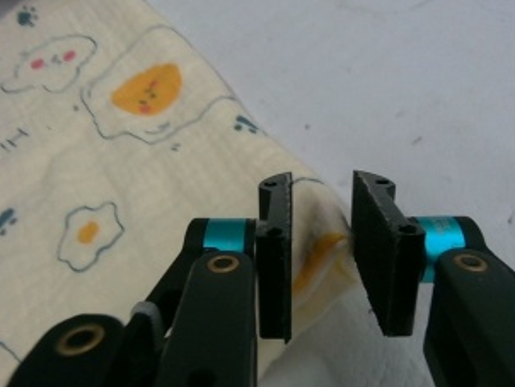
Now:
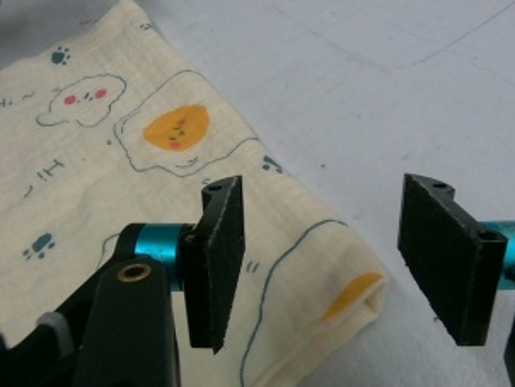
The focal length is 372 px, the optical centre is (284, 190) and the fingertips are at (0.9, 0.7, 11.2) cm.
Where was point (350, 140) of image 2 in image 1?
[337, 97]
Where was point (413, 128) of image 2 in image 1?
[409, 81]
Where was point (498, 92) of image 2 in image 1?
[509, 37]
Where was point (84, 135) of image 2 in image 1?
[50, 101]
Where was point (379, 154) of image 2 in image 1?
[370, 111]
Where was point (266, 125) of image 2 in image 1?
[246, 83]
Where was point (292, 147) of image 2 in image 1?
[274, 107]
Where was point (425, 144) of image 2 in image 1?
[422, 98]
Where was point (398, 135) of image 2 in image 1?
[392, 90]
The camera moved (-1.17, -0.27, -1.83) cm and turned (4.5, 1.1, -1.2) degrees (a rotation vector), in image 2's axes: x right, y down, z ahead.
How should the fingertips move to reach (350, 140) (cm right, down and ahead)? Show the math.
Same point in image 1: (337, 97)
Lens distortion: small
Without the rotation = (337, 97) rotated by (-4.5, -1.1, 1.2) degrees = (331, 129)
Shift in x = 331 - 350 = -19 px
Pixels from centre = 331 - 284 = 47 px
Depth = (focal length * move right - pixels from centre * move ahead) / shift = (372 * (-1.17) - 47 * (-1.83)) / (-19) = (-435.24 - (-86.01)) / (-19) = -349.23 / (-19) = 18.4 cm
Right of the camera = (x - centre x) * depth / focal length = (350 - 284) * 18.4 / 372 = 3.3 cm
Down from the camera = (y - centre y) * depth / focal length = (140 - 190) * 18.4 / 372 = -2.5 cm
Offset = (right, down, depth) - fingertips = (3.3, -2.5, 18.4) - (0.9, 0.7, 11.2) = (2.4, -3.2, 7.2) cm
Is that point where the fingertips would close? no
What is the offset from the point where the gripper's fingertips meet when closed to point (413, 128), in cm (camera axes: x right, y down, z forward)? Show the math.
Same point in image 1: (409, 81)
Lens distortion: small
Without the rotation = (409, 81) rotated by (-4.5, -1.1, 1.2) degrees = (401, 115)
Shift in y = 115 - 128 = -13 px
Pixels from centre = 115 - 190 = -75 px
Depth = (focal length * move down - pixels from centre * move ahead) / shift = (372 * (-0.27) - (-75) * (-1.83)) / (-13) = (-100.44 - 137.25) / (-13) = -237.69 / (-13) = 18.3 cm
Right of the camera = (x - centre x) * depth / focal length = (413 - 284) * 18.3 / 372 = 6.3 cm
Down from the camera = (y - centre y) * depth / focal length = (128 - 190) * 18.3 / 372 = -3.1 cm
Offset = (right, down, depth) - fingertips = (6.3, -3.1, 18.3) - (0.9, 0.7, 11.2) = (5.4, -3.8, 7.1) cm
Is that point where the fingertips would close? no
